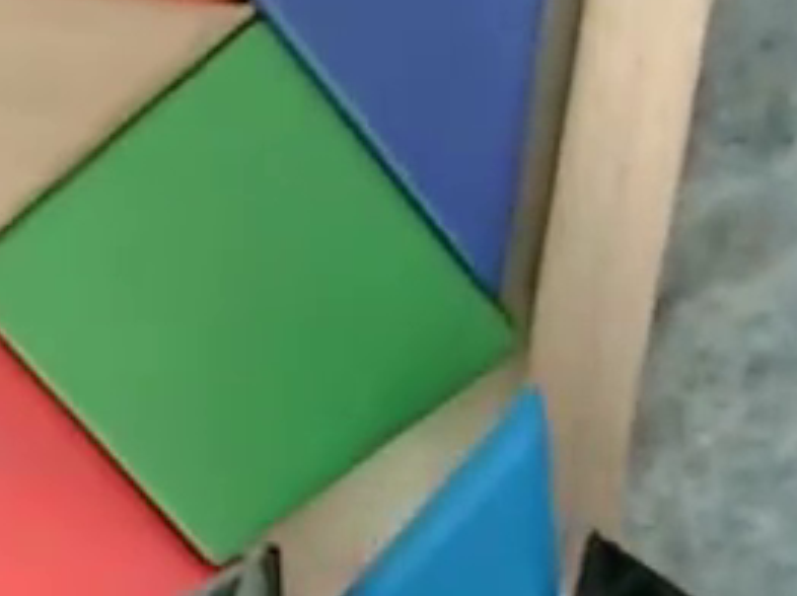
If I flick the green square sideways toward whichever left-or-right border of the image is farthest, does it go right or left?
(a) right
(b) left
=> (a)
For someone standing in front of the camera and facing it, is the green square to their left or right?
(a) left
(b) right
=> (b)
